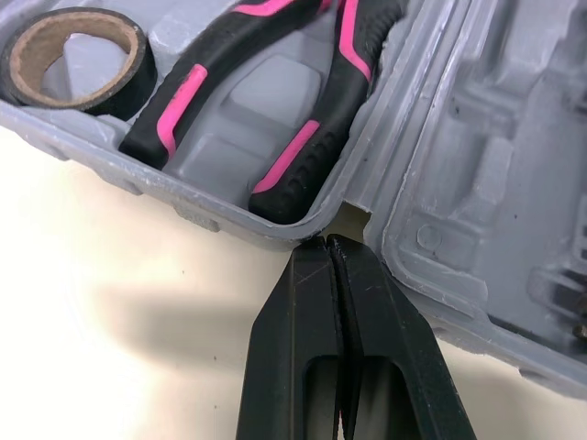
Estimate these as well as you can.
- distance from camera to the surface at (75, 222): 0.11 metres.
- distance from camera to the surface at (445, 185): 0.11 metres.
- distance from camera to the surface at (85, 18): 0.11 metres.
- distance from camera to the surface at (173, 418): 0.09 metres.
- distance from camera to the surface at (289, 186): 0.09 metres.
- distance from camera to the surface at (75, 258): 0.11 metres.
